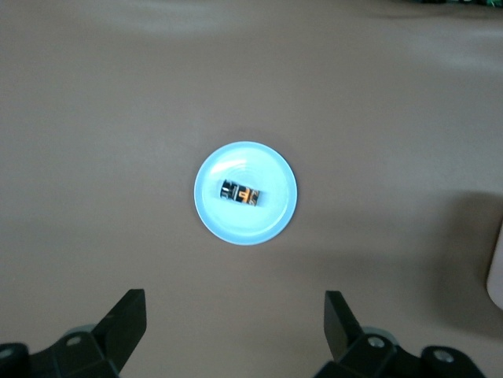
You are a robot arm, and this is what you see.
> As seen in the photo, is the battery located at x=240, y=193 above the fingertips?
yes
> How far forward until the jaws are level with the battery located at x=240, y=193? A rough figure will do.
15 inches
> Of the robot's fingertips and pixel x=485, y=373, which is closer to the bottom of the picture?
pixel x=485, y=373
